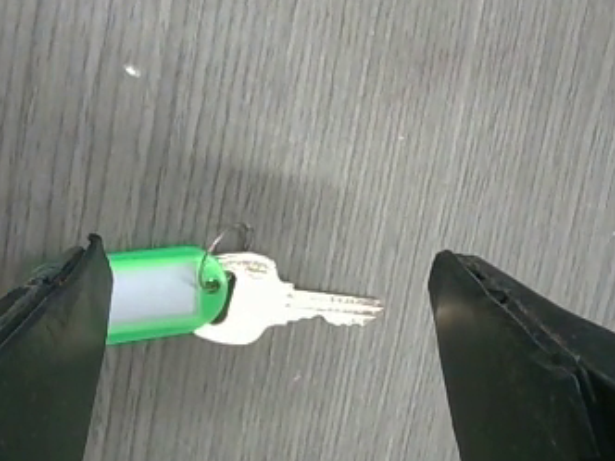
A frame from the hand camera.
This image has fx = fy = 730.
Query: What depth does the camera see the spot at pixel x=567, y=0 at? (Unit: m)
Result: The camera is 0.205 metres from the spot at pixel x=567, y=0.
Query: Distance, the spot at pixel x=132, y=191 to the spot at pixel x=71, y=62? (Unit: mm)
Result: About 33 millimetres apart.
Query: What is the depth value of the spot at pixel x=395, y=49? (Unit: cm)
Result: About 18.8 centimetres.
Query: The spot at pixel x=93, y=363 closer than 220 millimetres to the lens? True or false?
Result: true
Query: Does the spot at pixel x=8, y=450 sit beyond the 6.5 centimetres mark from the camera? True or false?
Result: true
